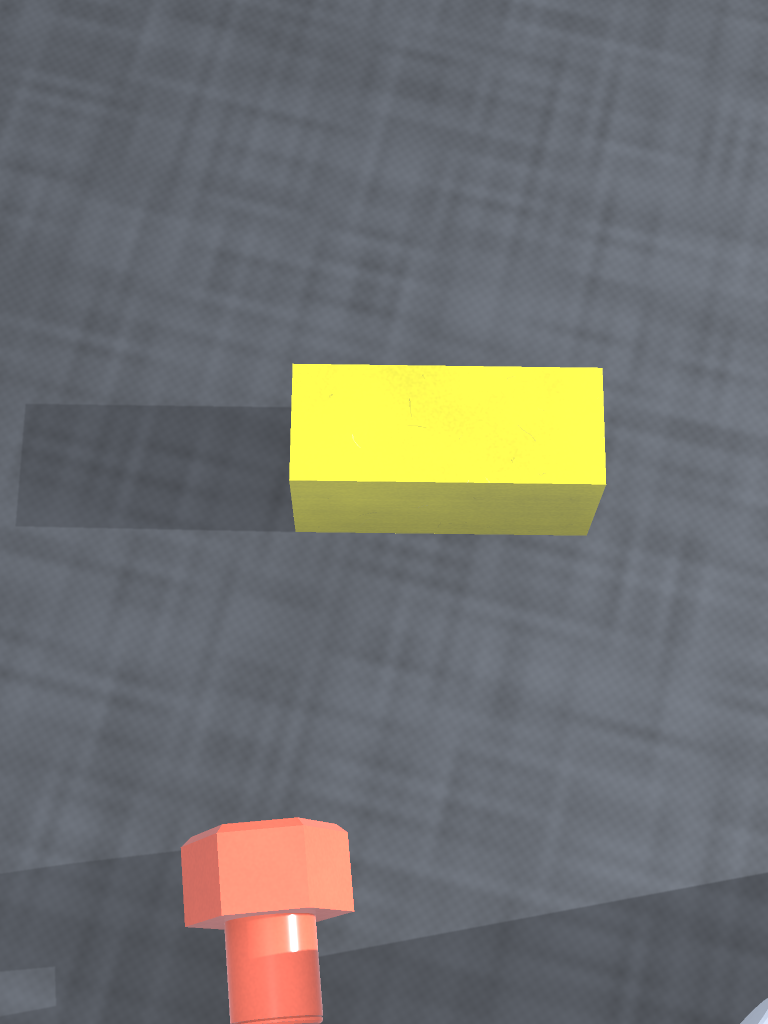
**Question:** Quick one: how much further out is point (165, 216) than point (9, 964)? Tell me briefly.
**Answer:** Roughly 5.9 cm.

**Question:** does point (292, 467) sit further than 70 cm away from the lens
**Answer:** No

**Question:** Depth of the block at (446, 449) from the viewer? Tell me briefly.
**Answer:** 38.5 cm, roughly.

**Question:** Looking at this photo, what's the depth of point (6, 888)? Tell me briefly.
**Answer:** Roughly 38.9 cm.

**Question:** How far off is point (633, 967) from whoever took this picture? Tell me briefly.
**Answer:** Close to 38.5 cm.

**Question:** How far back from the lens is point (513, 417)? Tell me briefly.
**Answer:** Point (513, 417) sits about 38.7 cm away.

**Question:** How far apart are the block at (446, 449) and point (292, 467) in real space, point to point? Tell me briefly.
**Answer:** Estimated: 3.4 cm.

